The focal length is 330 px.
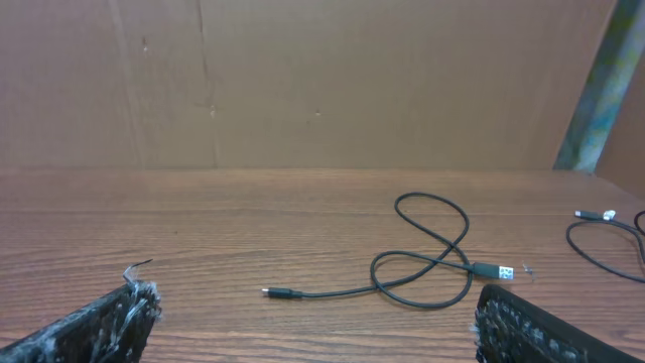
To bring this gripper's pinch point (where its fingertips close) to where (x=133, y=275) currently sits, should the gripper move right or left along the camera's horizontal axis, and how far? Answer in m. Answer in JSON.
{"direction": "left", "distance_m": 0.209}

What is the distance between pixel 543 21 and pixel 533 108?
0.15 metres

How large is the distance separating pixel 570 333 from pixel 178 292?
1.152ft

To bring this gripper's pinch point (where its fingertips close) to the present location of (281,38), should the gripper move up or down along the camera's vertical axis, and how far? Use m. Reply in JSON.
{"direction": "up", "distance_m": 0.270}

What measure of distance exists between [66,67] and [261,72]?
0.34m

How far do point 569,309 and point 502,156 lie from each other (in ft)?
1.22

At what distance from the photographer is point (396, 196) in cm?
54.2

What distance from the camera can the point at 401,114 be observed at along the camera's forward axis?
599mm

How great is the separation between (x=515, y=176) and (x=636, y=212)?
17.3 centimetres

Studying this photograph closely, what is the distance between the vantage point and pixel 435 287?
35.2 centimetres

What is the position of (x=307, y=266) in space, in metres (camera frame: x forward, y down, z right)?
(0.381, 0.101, -0.014)

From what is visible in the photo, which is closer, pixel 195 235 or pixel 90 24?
pixel 195 235

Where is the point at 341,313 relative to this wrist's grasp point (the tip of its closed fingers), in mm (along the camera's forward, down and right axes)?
(226, 96, 21)

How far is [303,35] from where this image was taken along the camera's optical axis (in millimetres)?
542

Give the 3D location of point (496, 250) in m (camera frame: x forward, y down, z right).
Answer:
(0.412, 0.089, 0.224)

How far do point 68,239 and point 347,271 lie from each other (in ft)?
1.20

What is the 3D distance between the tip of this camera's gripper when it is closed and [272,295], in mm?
264

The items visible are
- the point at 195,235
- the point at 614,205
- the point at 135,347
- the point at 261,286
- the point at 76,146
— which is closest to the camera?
the point at 135,347

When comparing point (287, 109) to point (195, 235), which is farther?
point (287, 109)

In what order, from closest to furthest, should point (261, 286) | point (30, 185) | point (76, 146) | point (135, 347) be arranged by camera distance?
point (135, 347)
point (261, 286)
point (30, 185)
point (76, 146)

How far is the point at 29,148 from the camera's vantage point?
618mm

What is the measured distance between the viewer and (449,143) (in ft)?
2.05

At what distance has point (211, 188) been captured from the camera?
1.846 feet

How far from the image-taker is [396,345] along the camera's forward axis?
288 mm

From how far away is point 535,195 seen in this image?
21.53 inches

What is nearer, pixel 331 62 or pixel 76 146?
pixel 331 62

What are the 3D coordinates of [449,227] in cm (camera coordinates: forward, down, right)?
(45.9, 6.7, 18.3)
